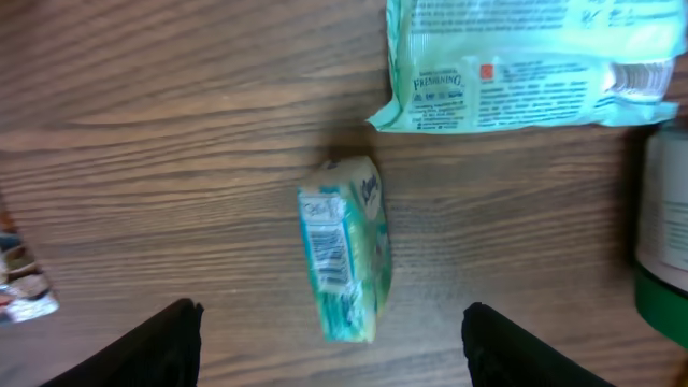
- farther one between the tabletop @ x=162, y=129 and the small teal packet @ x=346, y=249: The tabletop.
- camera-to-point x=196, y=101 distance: 184mm.
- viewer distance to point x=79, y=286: 231mm.
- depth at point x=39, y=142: 203mm.
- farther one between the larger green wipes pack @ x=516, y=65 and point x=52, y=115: Point x=52, y=115.
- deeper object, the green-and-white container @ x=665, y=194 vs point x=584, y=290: Point x=584, y=290.
